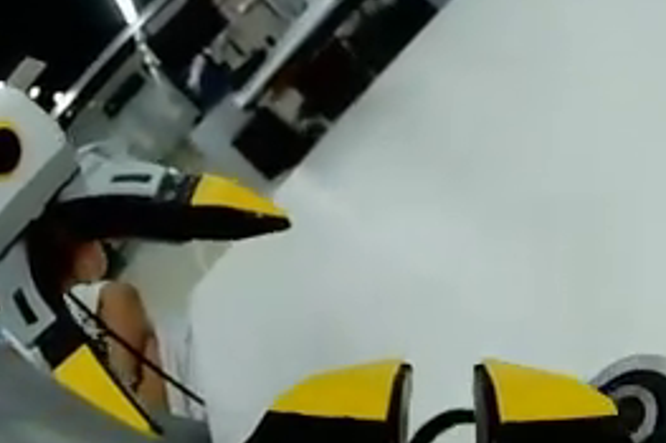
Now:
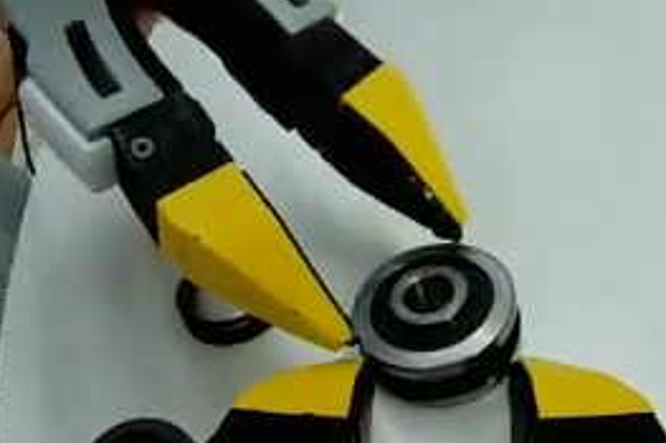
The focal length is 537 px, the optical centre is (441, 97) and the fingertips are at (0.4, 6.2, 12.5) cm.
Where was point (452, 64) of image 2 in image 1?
[501, 140]
